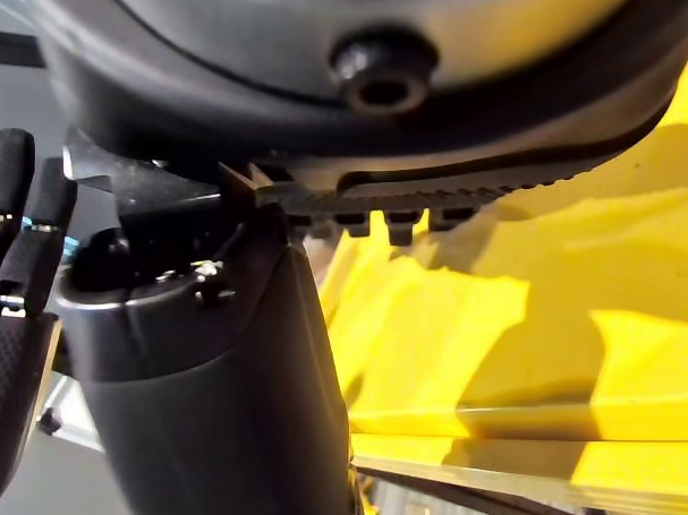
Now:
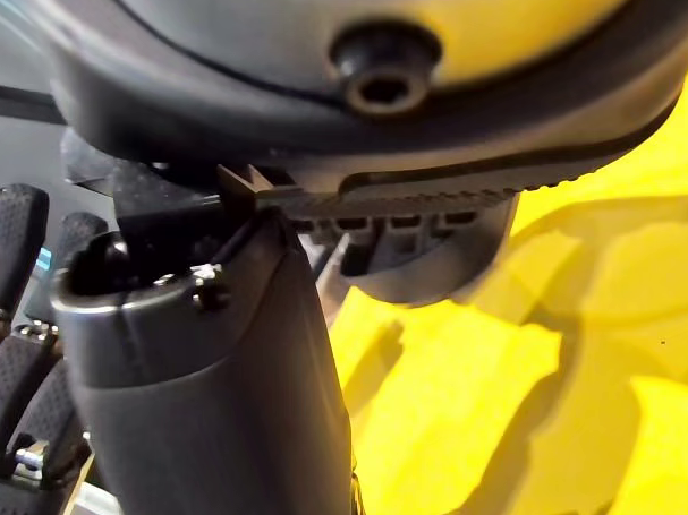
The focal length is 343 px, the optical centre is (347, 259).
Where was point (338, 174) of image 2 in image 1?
on the gripper
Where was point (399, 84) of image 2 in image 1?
on the gripper
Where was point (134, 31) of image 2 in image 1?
moved
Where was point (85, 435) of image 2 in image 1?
hidden
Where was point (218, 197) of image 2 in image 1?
on the gripper
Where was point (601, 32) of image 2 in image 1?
on the gripper
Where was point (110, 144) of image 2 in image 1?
on the gripper
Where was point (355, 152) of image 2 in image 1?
on the gripper
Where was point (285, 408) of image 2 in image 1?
on the gripper
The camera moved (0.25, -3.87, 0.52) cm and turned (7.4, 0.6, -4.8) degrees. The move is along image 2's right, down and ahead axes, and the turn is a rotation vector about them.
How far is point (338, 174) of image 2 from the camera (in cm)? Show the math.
Match in image 1: it moves with the camera, so can't triangulate
Depth by eye ≈ 7.2 cm
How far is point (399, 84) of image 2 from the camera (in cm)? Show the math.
Match in image 1: it moves with the camera, so can't triangulate
Depth by eye ≈ 5.5 cm
